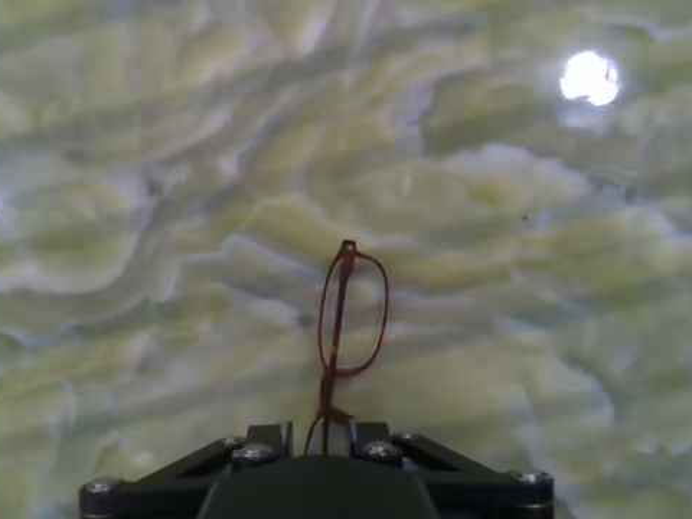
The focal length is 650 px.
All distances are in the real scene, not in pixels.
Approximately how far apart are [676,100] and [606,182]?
0.128 ft

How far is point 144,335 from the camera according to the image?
0.886 feet

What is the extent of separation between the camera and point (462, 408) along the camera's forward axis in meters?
0.27

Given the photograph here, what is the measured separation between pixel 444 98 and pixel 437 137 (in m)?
0.01

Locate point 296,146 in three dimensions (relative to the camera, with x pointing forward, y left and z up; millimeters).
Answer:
(255, 20, 45)

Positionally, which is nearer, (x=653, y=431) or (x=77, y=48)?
(x=77, y=48)

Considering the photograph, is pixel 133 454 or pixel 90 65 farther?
pixel 133 454

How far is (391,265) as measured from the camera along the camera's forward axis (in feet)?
0.86

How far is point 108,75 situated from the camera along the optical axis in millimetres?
251

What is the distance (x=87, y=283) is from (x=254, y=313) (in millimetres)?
70

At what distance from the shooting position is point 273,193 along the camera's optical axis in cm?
25.8

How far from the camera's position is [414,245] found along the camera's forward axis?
261mm

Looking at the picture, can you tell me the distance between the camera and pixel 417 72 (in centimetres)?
24.9

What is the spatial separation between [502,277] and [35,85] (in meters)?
0.20

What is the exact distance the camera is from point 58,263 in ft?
0.87

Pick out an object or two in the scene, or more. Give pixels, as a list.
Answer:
- glasses (352,325)

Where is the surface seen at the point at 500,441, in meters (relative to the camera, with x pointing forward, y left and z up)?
(0.276, -0.065, -0.076)

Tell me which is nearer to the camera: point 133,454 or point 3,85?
point 3,85
